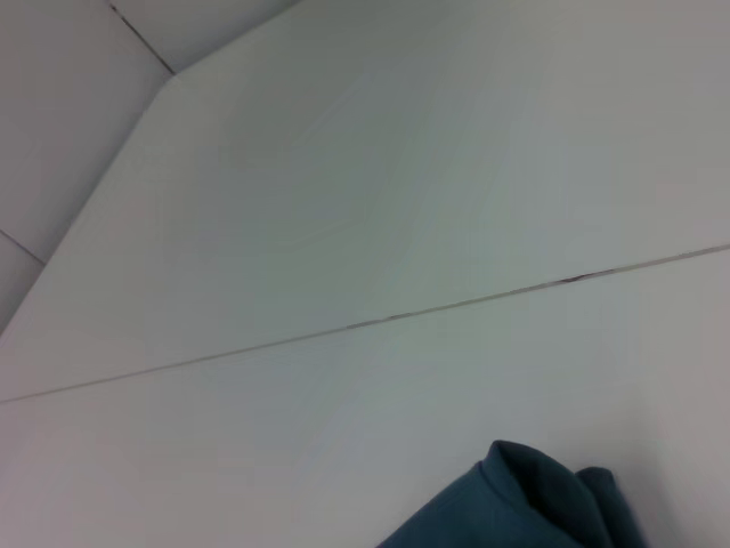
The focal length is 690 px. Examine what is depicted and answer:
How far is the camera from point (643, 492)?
27.2 centimetres

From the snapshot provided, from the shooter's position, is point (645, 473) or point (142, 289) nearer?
point (645, 473)

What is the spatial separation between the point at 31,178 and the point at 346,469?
737 millimetres

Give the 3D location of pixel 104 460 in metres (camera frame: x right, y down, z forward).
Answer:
(-0.196, 0.135, 0.513)

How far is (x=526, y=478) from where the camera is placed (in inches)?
10.09

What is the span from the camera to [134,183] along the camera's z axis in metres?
0.88

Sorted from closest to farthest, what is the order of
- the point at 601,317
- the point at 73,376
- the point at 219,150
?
the point at 601,317 → the point at 73,376 → the point at 219,150

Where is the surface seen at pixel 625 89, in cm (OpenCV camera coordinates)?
(15.7, -11.6, 43.2)

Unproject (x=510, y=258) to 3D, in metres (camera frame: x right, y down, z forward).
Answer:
(0.080, -0.011, 0.397)

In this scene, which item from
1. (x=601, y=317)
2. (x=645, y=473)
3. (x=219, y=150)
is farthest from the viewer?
(x=219, y=150)

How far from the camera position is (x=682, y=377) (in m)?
0.29

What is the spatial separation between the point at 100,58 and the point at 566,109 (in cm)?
79.7

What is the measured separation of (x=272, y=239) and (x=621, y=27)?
1.001 feet

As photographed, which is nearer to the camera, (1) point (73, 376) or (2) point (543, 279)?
(2) point (543, 279)

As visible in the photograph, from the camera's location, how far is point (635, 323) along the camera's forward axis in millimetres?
322

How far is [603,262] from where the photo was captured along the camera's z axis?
14.02 inches

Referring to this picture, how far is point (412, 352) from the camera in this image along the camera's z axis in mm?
395

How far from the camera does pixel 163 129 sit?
947 millimetres

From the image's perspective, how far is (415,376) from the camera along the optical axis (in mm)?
382

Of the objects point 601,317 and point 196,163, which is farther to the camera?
point 196,163

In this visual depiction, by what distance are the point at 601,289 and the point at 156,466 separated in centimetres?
31.2

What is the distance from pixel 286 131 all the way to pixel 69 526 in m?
0.40

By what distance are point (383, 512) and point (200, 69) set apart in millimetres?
850
